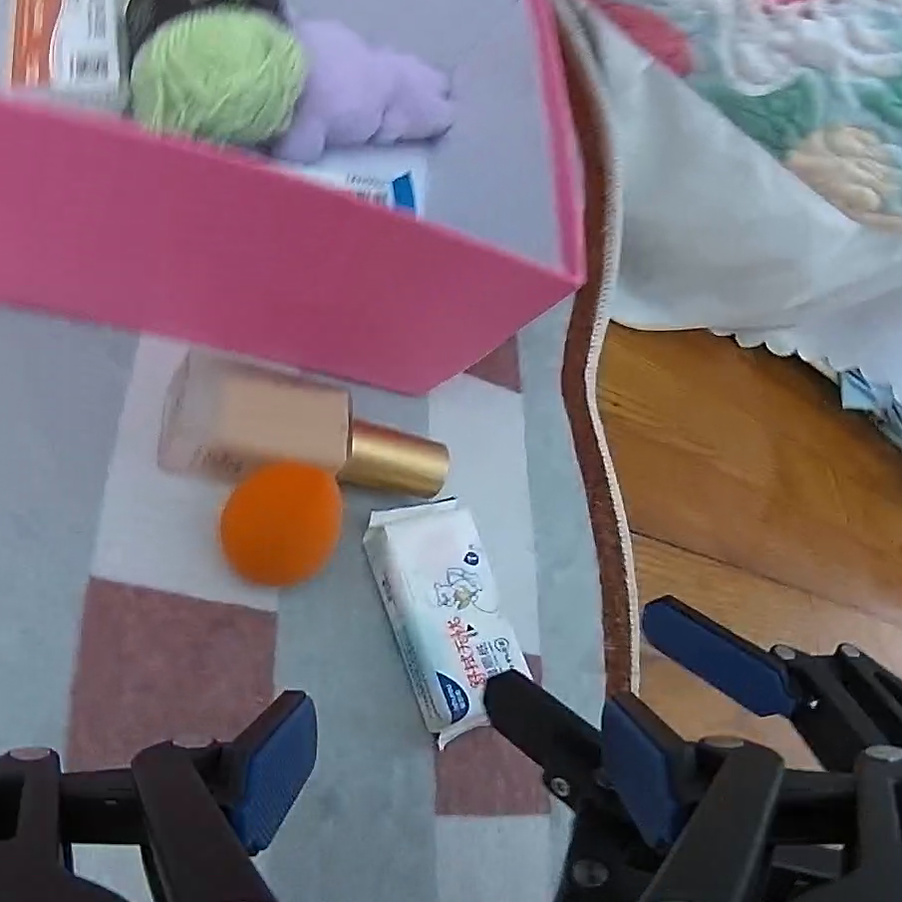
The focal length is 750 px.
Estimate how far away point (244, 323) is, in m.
0.26
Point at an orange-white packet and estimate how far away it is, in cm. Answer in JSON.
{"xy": [64, 34], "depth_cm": 23.4}
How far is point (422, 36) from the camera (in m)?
0.33
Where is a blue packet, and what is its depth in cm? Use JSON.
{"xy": [393, 183], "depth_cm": 32.5}
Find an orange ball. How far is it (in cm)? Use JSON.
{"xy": [280, 522], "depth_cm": 23.4}
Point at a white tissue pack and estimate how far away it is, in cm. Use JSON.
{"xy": [452, 622], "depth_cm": 27.2}
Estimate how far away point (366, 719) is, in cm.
26.1
